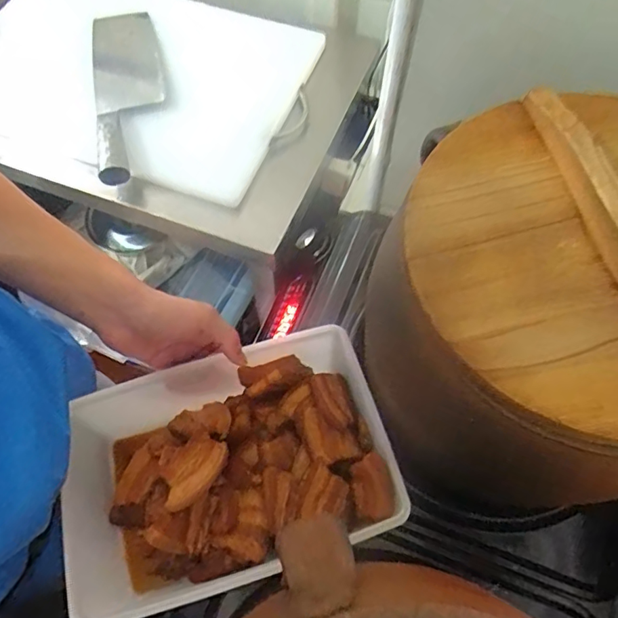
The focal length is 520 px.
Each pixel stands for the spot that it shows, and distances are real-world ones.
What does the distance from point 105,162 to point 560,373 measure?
0.572 meters

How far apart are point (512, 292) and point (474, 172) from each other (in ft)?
0.277

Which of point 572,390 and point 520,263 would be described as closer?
point 572,390

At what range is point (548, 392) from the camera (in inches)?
10.85

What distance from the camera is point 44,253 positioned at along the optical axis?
39.7 cm

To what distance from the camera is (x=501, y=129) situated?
347mm

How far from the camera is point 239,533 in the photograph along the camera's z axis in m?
0.431

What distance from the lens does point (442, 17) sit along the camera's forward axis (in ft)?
1.729

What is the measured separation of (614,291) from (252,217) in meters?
0.440

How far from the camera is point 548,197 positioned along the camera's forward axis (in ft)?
1.055

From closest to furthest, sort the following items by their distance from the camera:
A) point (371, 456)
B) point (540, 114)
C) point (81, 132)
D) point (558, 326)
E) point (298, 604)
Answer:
point (298, 604), point (558, 326), point (540, 114), point (371, 456), point (81, 132)

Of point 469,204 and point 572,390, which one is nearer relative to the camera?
point 572,390

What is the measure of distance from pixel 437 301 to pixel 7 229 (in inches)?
12.40

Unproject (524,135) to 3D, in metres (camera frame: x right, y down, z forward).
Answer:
(0.141, -0.113, 0.340)

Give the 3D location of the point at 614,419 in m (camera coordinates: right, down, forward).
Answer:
(0.156, 0.057, 0.265)

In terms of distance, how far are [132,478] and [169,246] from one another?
0.579 meters

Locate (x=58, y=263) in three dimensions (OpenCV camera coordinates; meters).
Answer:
(-0.192, -0.035, 0.400)

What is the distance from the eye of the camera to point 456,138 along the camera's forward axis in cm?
35.2

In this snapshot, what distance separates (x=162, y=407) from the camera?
1.598 ft

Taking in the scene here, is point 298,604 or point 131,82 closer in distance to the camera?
point 298,604

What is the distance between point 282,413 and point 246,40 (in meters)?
0.600

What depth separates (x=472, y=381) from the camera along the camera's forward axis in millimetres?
293

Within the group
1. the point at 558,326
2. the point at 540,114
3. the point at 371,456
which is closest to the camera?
the point at 558,326
